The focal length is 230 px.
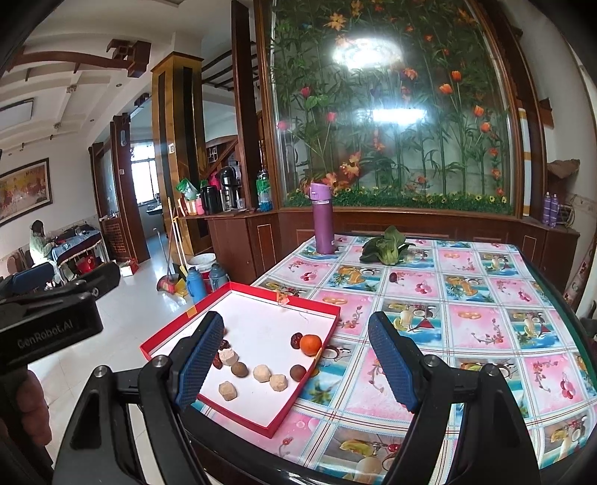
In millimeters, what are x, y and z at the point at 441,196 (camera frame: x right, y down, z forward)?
(950, -367, 1254)

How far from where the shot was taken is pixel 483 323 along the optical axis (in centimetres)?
31.1

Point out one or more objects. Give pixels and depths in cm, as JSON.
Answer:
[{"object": "purple flask", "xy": [322, 220], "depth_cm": 69.7}, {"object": "shallow red-rimmed white tray", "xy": [261, 309], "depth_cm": 45.0}, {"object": "leafy green vegetable", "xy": [386, 246], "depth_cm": 57.7}, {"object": "patterned tablecloth", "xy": [466, 324], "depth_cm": 32.2}, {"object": "single dark date", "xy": [393, 277], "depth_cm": 51.5}]

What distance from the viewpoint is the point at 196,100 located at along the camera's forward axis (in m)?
1.88

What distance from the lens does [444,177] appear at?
122.3 cm

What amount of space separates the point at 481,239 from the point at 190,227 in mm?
2454

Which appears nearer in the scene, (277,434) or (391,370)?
(391,370)

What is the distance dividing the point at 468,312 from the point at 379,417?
0.957 feet

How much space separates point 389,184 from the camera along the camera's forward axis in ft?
4.60

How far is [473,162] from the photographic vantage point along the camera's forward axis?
3.591 ft

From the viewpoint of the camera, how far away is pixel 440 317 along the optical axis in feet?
1.18

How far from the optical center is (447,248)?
0.62 m

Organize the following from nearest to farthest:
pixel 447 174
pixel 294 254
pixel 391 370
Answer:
pixel 391 370, pixel 294 254, pixel 447 174

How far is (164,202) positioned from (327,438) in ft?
8.12

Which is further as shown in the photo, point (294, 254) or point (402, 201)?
point (402, 201)

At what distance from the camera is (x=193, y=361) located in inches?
3.03

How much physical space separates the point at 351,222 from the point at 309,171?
0.48m

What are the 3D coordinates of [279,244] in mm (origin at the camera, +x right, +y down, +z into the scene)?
(-128, -60, 1794)
